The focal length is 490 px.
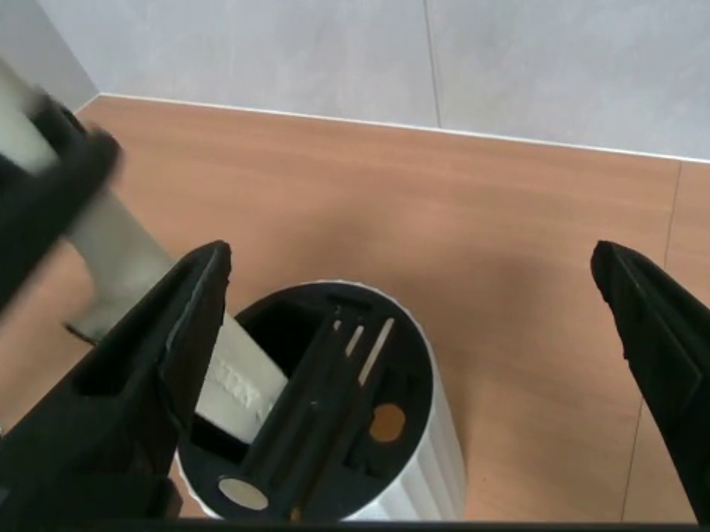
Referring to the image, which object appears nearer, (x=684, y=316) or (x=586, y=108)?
(x=684, y=316)

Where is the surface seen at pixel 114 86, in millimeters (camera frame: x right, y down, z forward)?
(-491, -368, 1006)

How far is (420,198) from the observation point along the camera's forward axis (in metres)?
0.640

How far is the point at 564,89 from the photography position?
0.548 metres

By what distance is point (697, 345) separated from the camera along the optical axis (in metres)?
0.085

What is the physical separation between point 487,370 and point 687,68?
0.366 meters

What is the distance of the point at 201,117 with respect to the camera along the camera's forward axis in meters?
0.924

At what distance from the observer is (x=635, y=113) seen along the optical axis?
0.525 metres

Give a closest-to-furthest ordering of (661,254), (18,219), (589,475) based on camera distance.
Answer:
(18,219) < (589,475) < (661,254)

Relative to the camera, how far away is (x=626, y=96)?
519mm

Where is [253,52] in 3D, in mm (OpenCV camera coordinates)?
(-154, -327, 743)

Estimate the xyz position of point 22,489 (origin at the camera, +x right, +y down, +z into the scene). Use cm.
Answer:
(-4.3, 2.9, 6.4)

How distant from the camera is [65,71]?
0.973 metres

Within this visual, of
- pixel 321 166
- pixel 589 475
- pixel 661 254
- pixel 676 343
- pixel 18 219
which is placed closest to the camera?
pixel 676 343

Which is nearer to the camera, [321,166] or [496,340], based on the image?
[496,340]

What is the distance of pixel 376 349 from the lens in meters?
0.269

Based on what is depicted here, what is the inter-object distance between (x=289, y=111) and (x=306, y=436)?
65.8cm

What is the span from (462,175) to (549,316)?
24.1cm

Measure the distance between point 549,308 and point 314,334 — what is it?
0.294 metres

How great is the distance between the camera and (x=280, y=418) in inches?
9.81

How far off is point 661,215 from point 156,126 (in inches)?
33.74

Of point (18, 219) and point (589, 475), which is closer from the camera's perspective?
point (18, 219)

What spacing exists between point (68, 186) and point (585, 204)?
1.778 ft
